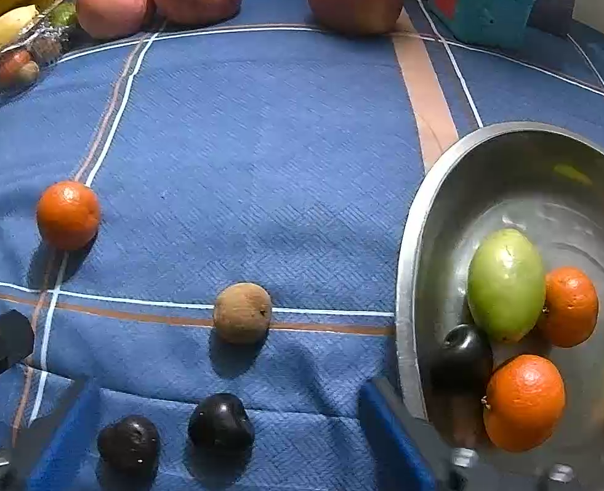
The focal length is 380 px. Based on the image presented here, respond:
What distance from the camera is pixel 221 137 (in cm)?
21.1

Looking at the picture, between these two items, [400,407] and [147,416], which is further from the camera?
[147,416]

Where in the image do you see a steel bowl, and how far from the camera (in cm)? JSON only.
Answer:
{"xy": [419, 239], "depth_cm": 14.7}

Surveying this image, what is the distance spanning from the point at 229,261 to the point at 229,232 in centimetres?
1.5

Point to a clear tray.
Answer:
(4, 69)

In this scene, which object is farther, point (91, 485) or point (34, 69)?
point (34, 69)

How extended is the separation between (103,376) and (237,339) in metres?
0.07

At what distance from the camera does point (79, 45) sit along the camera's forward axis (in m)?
0.28

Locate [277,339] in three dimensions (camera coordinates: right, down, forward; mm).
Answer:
(-10, 40, 159)

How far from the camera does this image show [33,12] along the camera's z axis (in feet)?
0.73

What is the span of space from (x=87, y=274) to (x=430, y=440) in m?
0.17

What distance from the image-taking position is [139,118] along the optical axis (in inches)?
8.80

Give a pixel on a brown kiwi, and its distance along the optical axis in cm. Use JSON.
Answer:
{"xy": [242, 313], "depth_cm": 14.5}

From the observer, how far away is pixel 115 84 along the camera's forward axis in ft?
0.79

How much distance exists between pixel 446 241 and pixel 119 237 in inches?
6.47

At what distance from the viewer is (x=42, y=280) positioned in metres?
0.17

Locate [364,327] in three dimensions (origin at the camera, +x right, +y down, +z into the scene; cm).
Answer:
(2.8, 3.5, 16.2)

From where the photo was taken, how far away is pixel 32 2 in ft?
0.74

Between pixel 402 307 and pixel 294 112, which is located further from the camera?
pixel 294 112

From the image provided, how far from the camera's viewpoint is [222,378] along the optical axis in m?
0.15
